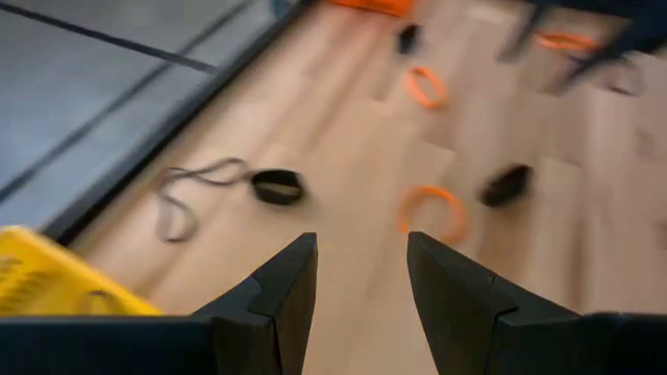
does the point at <615, 170> sit closer to the lens than the point at <70, 38> does
(Y/N) Y
Is the point at <162, 177> nearer the camera than the point at <164, 41>, or is it the reverse? the point at <162, 177>
I want to know how far the point at <207, 242> is from the camera. approx. 293 mm
From the camera, how far is the point at <574, 115>? approx. 381 mm
how far away is the point at <153, 140> from the camera in this shot approx. 344 mm
Measure the point at <164, 41> to the point at <207, 242>, straight line. approx. 2318 mm
